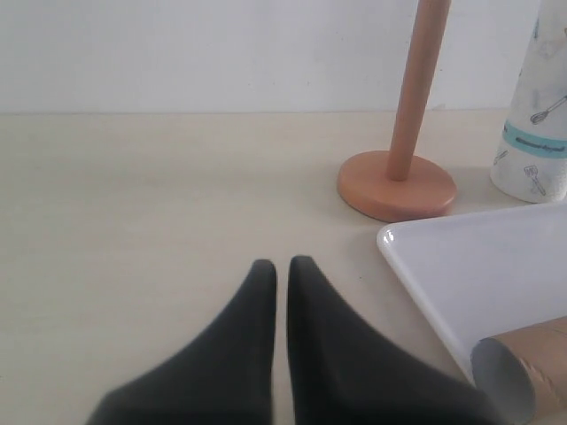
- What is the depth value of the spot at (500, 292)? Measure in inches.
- I'd estimate 14.4 inches.
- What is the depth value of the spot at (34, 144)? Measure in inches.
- I'd estimate 22.2 inches.
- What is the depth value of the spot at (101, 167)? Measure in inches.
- I'd estimate 20.5 inches.
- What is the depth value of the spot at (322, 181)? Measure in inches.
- I'd estimate 20.1 inches.
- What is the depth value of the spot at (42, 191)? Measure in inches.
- I'd estimate 18.6 inches.
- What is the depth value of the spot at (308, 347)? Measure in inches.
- I'd estimate 3.2 inches.
